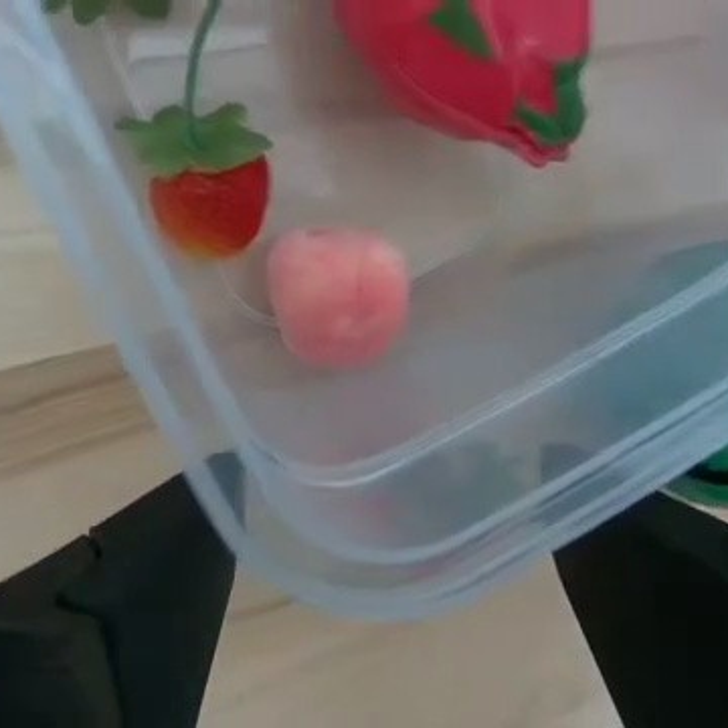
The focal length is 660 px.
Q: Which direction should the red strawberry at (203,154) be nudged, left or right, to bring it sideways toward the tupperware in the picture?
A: right
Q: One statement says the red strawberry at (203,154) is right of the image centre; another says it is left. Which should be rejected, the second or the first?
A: the first
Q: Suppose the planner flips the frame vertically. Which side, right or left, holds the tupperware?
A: right
